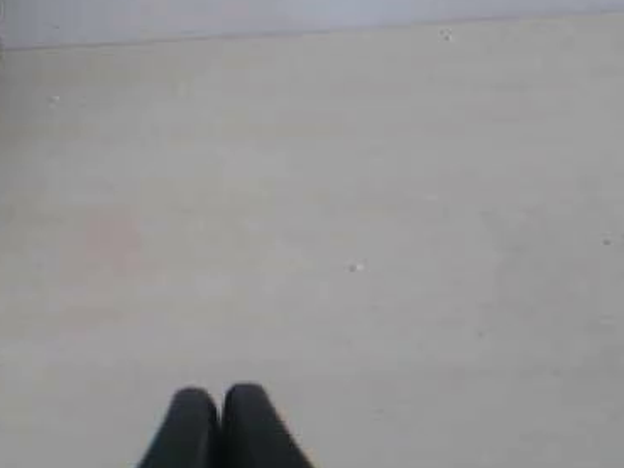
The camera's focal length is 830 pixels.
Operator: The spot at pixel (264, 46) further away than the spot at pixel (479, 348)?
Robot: Yes.
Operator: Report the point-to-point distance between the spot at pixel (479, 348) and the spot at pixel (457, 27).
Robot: I get 363 mm.
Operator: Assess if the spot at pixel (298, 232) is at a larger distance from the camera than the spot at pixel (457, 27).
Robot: No.
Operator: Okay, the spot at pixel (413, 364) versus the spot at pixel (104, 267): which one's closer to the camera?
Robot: Closer: the spot at pixel (413, 364)
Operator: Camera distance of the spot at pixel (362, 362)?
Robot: It's about 370 mm away.
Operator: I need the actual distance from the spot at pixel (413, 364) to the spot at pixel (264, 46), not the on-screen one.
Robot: 362 mm
